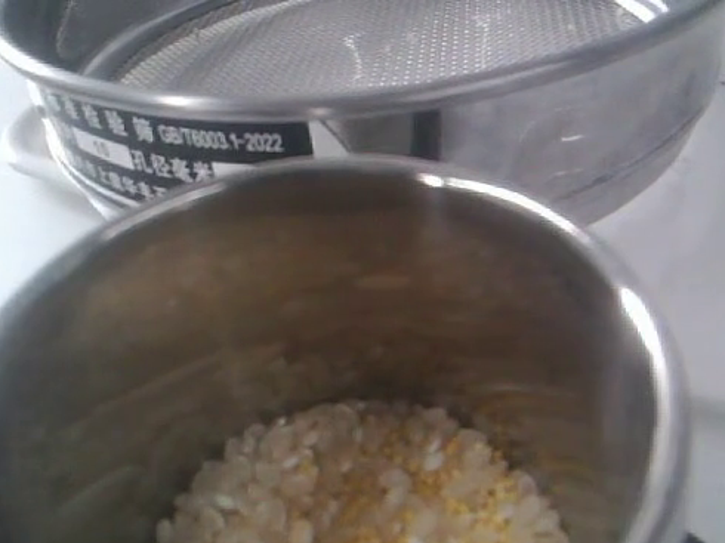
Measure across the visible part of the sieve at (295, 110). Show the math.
True size ≈ 16.2 cm
Endpoints: (40, 110), (702, 110)
Size in the image = 702 - 40 = 662 px
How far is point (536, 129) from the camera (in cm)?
15.6
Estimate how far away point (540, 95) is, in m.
0.15
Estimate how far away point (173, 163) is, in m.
0.17
